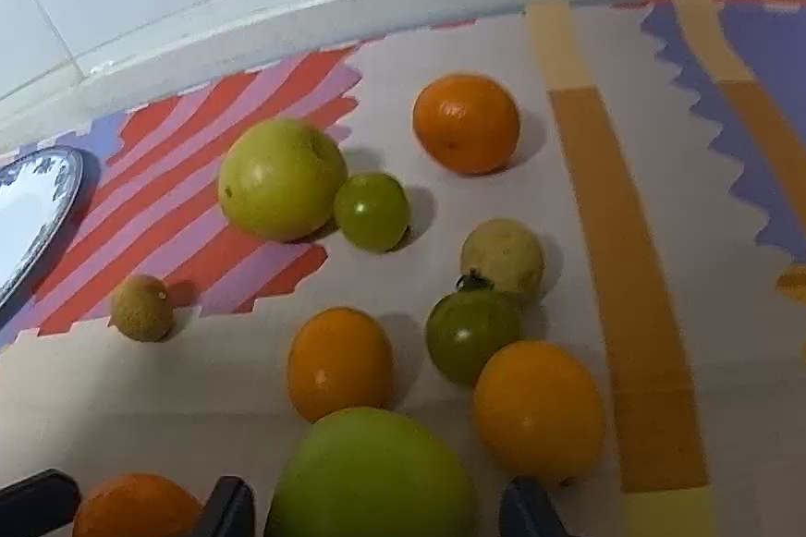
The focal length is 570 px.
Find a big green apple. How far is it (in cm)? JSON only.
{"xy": [371, 523], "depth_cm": 10.3}
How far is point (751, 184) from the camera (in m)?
0.181
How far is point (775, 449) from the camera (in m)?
0.127
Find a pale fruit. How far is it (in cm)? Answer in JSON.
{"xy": [284, 173], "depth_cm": 19.9}
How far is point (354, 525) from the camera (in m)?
0.103
